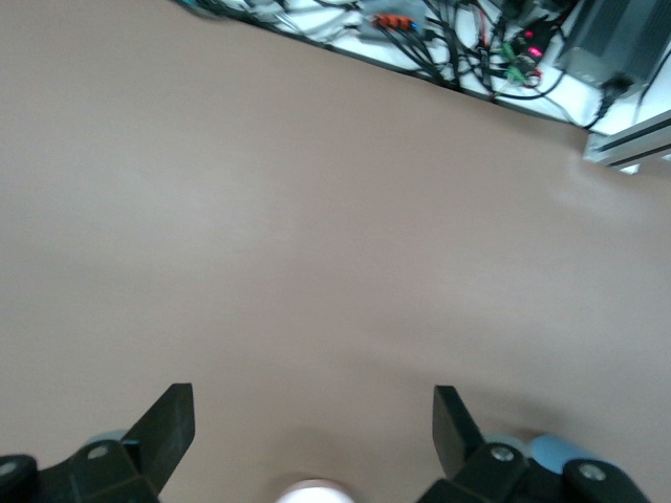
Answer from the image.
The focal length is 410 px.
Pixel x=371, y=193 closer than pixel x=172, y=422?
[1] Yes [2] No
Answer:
[2] No
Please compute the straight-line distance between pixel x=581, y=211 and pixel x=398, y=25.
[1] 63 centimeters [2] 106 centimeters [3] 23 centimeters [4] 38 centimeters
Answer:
[4] 38 centimeters
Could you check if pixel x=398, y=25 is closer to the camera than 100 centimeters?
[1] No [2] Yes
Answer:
[2] Yes
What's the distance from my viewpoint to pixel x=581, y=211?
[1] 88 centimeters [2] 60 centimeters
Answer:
[2] 60 centimeters
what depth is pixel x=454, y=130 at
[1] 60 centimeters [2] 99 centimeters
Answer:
[1] 60 centimeters
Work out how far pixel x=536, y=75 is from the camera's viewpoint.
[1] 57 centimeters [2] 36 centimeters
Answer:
[1] 57 centimeters
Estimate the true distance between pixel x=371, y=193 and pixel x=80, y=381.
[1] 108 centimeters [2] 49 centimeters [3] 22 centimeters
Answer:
[2] 49 centimeters
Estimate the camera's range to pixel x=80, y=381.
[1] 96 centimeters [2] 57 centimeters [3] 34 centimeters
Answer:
[2] 57 centimeters
